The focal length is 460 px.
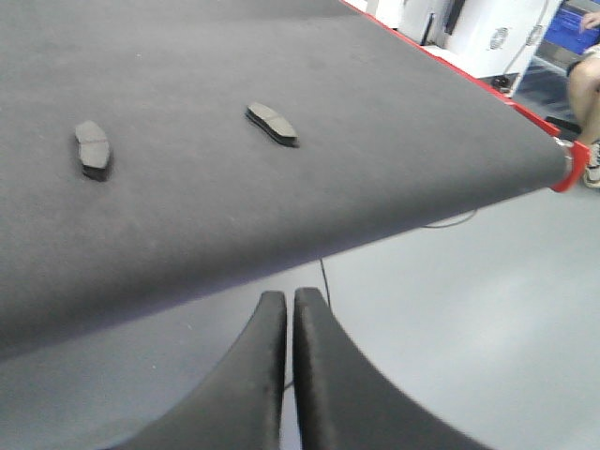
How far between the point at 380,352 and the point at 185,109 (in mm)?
859

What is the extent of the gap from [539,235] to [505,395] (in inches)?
40.96

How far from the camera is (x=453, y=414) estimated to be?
1135 millimetres

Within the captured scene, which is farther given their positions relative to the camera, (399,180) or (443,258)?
(443,258)

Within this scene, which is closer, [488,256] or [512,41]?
[488,256]

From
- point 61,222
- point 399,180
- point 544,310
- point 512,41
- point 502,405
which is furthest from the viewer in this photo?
point 512,41

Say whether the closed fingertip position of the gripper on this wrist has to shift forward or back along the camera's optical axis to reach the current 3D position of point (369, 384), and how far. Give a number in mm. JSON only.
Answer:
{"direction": "back", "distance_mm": 46}

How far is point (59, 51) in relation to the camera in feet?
2.447

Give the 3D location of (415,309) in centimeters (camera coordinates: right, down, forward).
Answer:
(37.4, 30.9, 134.9)

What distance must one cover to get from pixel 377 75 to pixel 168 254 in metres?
0.587

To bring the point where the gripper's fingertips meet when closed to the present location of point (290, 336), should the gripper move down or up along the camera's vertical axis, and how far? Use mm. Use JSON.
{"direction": "down", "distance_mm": 54}

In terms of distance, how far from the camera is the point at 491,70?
77.52 inches

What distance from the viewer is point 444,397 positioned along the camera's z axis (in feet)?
3.802

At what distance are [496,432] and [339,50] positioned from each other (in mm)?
961

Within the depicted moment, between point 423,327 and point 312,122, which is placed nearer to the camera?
point 312,122

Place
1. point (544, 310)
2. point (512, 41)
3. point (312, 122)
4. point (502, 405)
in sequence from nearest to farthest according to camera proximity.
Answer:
1. point (312, 122)
2. point (502, 405)
3. point (544, 310)
4. point (512, 41)

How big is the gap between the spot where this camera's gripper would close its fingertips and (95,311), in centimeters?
36.4

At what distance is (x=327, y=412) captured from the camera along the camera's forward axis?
66mm

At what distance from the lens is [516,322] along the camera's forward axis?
138.2 centimetres

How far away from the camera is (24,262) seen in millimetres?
425

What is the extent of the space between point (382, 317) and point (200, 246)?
0.938 metres

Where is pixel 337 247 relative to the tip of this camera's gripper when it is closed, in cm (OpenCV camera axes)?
(6.0, 2.3, 44.3)

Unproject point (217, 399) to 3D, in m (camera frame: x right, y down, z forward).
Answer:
(-0.011, 0.030, 0.072)

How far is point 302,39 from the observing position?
967mm

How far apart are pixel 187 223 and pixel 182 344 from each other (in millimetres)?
908

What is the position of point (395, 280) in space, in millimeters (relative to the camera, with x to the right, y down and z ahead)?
(332, 237, 1425)

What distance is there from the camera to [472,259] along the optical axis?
156.9 centimetres
